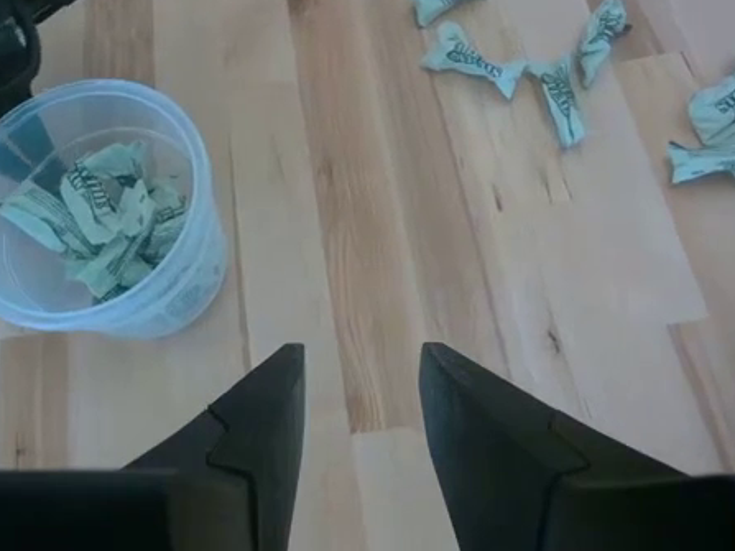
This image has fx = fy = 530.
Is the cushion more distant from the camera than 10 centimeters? I can't answer that: there isn't a cushion in the photo.
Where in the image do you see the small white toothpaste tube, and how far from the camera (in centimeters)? I'd need a view that shows the small white toothpaste tube, and this one doesn't.
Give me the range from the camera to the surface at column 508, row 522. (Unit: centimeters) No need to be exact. 7 centimeters
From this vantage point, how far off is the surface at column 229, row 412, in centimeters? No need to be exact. 7 centimeters
